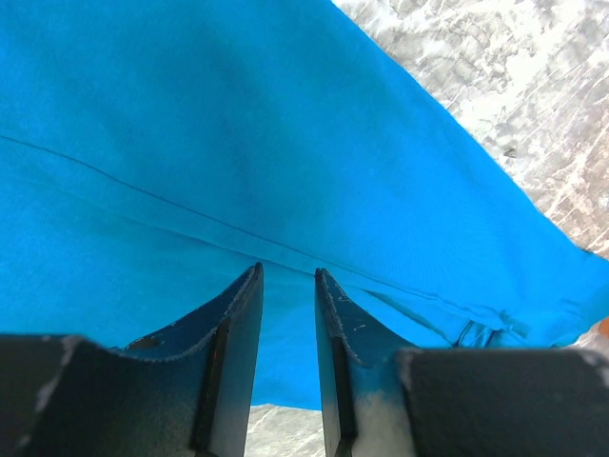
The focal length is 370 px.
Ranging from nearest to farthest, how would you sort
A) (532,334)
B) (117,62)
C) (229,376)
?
(229,376) < (117,62) < (532,334)

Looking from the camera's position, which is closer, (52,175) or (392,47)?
(52,175)

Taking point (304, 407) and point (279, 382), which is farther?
point (304, 407)

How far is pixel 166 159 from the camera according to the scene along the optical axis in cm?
15.2

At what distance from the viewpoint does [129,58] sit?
13.0 cm

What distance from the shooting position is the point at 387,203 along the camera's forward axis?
8.45 inches

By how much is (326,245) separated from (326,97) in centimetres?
8.1

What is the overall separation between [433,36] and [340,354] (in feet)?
0.539

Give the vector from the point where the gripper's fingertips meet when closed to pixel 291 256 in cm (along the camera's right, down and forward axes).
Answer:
(0.0, -0.4, 5.6)

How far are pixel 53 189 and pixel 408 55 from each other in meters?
0.163

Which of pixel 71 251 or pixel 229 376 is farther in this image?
pixel 71 251

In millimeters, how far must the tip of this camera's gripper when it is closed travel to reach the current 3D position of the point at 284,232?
49

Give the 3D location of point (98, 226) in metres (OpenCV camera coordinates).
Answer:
(-0.086, -0.002, 0.155)

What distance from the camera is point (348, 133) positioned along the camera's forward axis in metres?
0.181

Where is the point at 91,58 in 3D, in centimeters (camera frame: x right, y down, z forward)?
(-7.2, -5.8, 12.5)

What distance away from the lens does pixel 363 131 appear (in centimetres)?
18.4

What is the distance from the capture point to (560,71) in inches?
8.71

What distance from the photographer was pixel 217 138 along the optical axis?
15.7cm

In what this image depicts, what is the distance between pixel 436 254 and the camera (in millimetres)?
257

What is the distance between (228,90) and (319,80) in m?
0.040

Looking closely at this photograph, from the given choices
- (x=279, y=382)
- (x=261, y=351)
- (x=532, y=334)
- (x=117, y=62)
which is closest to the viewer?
(x=117, y=62)

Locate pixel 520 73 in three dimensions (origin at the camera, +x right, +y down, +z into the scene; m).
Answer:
(0.123, -0.089, 0.208)

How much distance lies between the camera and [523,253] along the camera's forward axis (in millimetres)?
306

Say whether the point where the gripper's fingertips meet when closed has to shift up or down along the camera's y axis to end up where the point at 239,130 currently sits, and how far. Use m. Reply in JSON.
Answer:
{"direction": "up", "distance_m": 0.060}

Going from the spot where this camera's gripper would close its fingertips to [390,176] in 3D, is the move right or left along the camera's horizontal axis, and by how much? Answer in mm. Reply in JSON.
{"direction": "right", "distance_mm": 54}

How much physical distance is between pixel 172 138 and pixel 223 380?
105mm

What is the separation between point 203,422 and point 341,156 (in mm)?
144
